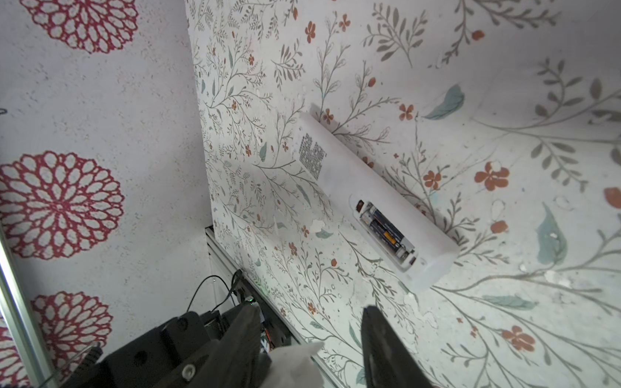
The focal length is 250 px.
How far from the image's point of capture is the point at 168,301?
0.693m

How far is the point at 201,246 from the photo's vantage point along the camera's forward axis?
28.22 inches

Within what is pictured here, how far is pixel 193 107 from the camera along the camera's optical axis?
0.617m

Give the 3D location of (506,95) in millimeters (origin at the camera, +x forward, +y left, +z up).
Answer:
(134, -108, 51)

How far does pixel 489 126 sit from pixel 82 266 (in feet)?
2.450

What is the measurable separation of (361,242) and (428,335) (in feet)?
0.288

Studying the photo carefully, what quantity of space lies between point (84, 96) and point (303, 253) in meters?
0.530

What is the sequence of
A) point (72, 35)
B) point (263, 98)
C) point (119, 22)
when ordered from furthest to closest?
1. point (119, 22)
2. point (72, 35)
3. point (263, 98)

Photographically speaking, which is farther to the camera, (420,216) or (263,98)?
(263,98)

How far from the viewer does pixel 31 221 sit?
18.93 inches

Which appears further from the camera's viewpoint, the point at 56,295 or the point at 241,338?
the point at 56,295

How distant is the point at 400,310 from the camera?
22.9cm

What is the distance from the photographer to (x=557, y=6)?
11.2 cm

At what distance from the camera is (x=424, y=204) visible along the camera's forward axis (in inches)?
7.40

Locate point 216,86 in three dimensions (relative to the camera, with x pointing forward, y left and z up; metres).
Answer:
(0.446, 0.173, 0.186)

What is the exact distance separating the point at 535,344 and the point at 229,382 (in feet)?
0.595

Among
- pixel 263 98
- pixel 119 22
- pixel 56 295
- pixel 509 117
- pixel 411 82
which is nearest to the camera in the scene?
pixel 509 117

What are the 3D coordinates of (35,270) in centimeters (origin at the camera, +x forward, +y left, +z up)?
(50.3, 54.6, -14.2)

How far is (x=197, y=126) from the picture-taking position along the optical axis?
0.631 m

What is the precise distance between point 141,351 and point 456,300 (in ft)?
0.671

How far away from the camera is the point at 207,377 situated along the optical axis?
2.52 inches

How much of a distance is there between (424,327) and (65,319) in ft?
2.395
